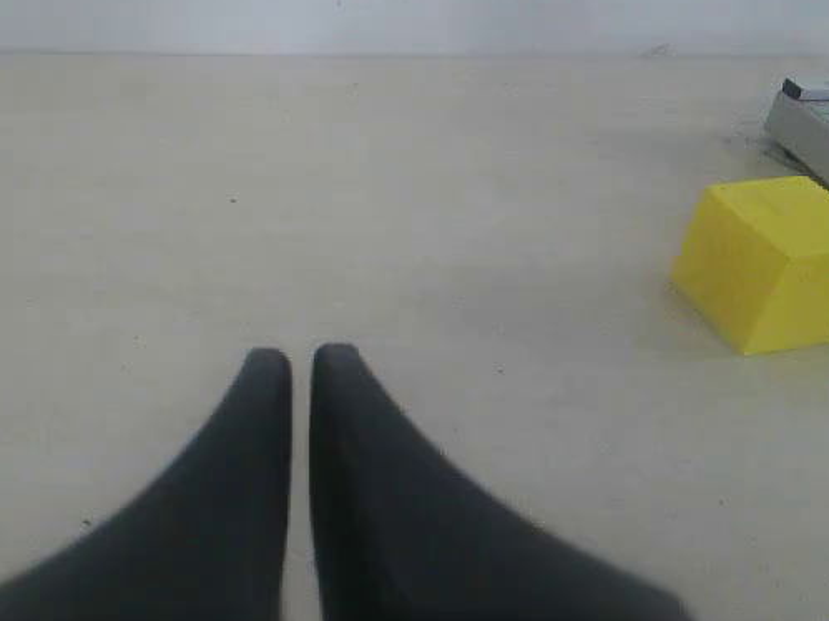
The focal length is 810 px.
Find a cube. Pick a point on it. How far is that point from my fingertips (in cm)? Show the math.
Where the fingertips would meet: pixel (313, 437), depth ~ 12.0 cm
Cube: pixel (766, 261), depth ~ 37.2 cm
Forward = object depth - fingertip depth = 37.2 - 12.0 = 25.2 cm
Right of the fingertips ~ 20.7 cm
Down from the fingertips ~ -1.3 cm
Total distance = sqrt(forward**2 + right**2 + down**2) = sqrt(25.2**2 + 20.7**2 + (-1.3)**2) = 32.6 cm
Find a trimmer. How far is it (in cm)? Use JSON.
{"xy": [813, 125], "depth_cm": 53.7}
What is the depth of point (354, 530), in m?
0.072
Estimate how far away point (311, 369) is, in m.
0.110
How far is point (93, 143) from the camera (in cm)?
54.3
